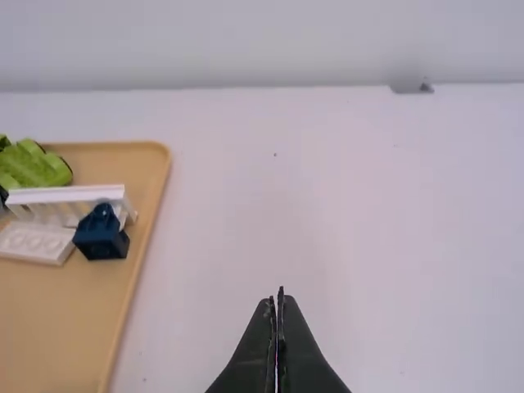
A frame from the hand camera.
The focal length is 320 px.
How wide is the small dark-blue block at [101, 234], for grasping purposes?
3.5 centimetres
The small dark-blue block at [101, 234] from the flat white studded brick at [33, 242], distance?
7.1 centimetres
